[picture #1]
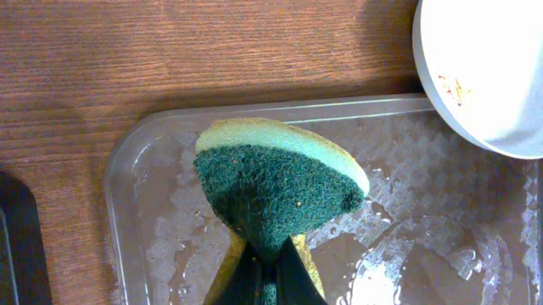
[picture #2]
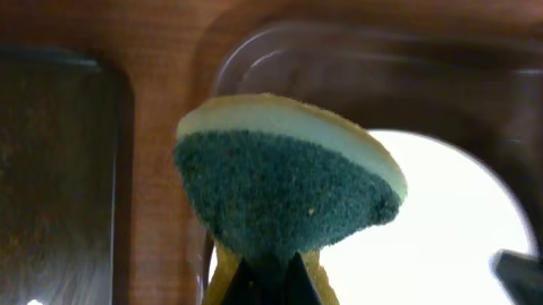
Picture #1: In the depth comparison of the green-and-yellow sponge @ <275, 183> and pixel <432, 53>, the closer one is the green-and-yellow sponge @ <275, 183>.
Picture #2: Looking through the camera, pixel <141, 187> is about 233 mm away.
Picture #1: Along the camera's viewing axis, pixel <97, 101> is 189 mm out.
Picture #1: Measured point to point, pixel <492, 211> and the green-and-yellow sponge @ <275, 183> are 301 mm apart.
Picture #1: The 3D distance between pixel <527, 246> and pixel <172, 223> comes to 363 mm.
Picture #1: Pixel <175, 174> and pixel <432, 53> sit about 233 mm from each other.
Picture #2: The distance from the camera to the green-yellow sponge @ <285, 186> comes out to 80 mm.
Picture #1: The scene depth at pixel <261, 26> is 213 mm.
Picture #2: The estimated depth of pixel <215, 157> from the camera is 79 mm.
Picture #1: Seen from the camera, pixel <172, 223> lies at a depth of 203 mm.
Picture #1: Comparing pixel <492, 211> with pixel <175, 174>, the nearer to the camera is pixel <175, 174>.
